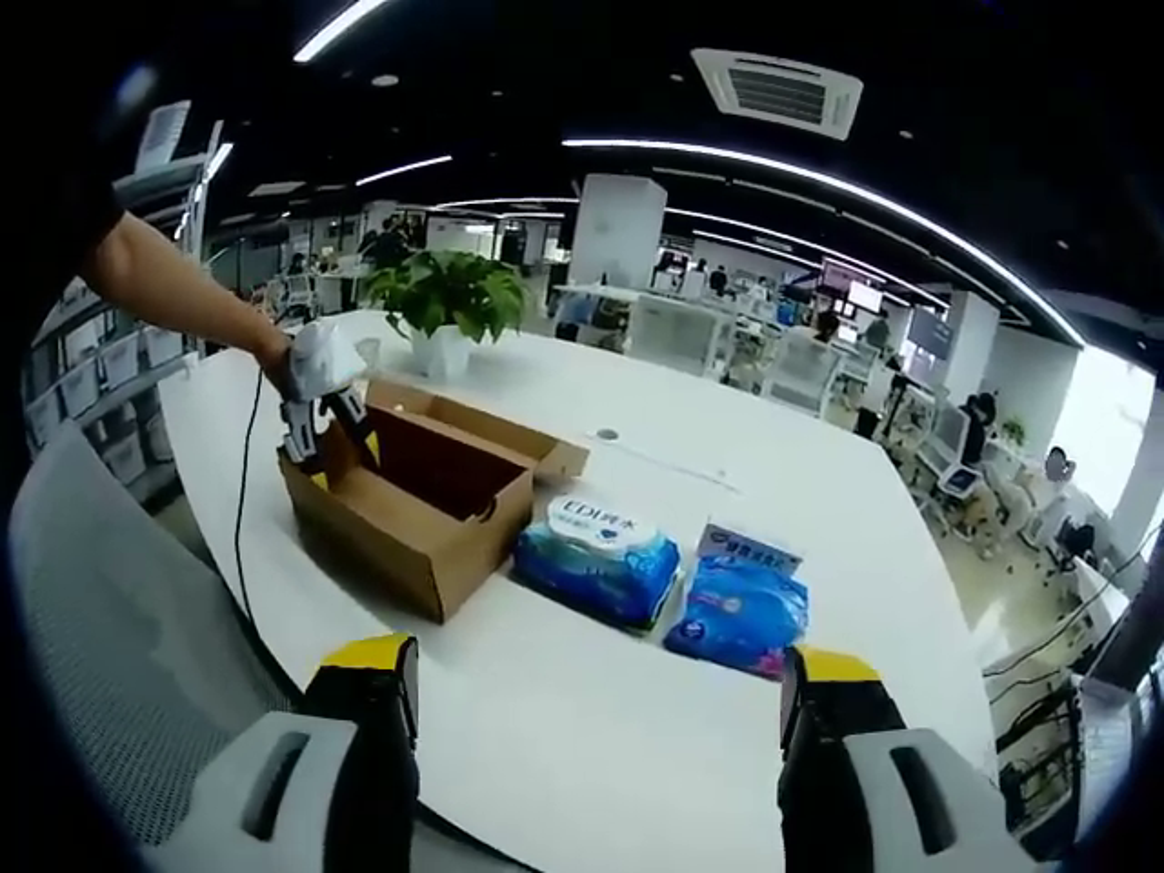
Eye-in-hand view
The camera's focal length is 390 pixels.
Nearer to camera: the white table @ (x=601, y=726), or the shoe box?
The white table, by the look of it.
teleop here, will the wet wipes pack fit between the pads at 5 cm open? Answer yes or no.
no
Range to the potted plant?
Depth: 70.7 cm.
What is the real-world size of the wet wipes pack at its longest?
It's about 14.7 cm long.
